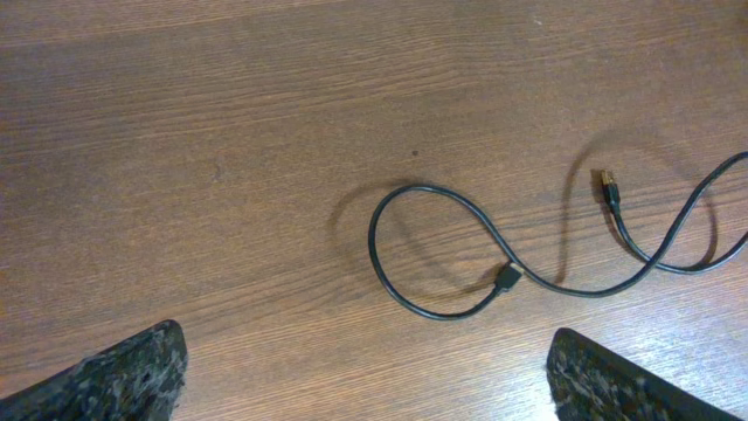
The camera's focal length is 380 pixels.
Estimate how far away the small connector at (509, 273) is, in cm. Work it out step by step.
Physical span ~ 2.6 cm
Endpoints: (498, 288), (517, 265)
Apparent span = sqrt((517 - 498)**2 + (288 - 265)**2) = 30 px
Distance = focal length * physical span / apparent span = 380 * 2.6 / 30 = 32.9 cm
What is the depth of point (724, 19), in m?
0.406
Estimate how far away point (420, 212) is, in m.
0.339
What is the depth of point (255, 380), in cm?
30.4
